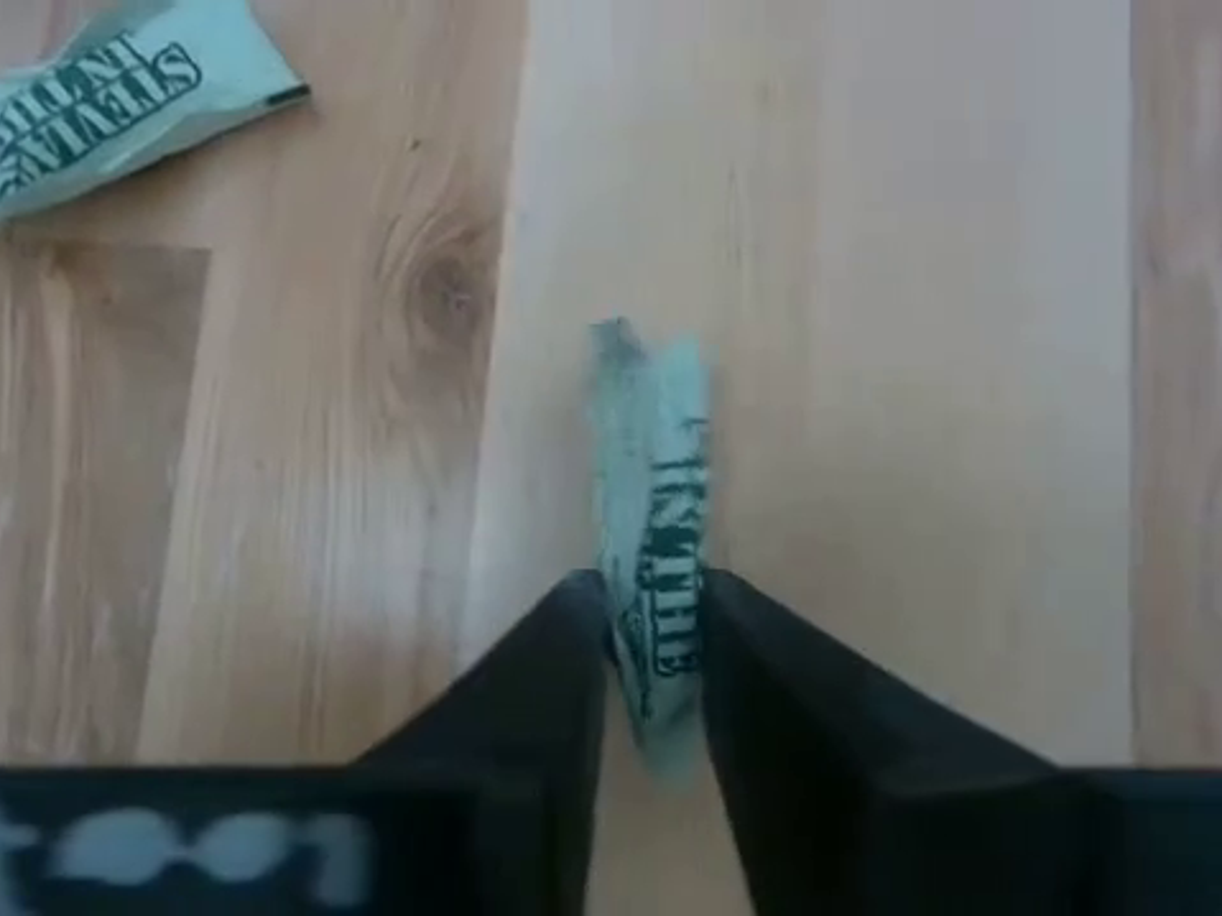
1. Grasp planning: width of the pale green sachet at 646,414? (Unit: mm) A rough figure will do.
approx. 13 mm
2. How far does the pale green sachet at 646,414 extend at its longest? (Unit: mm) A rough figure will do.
approx. 54 mm
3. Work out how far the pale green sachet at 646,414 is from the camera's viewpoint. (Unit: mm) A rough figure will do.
approx. 106 mm
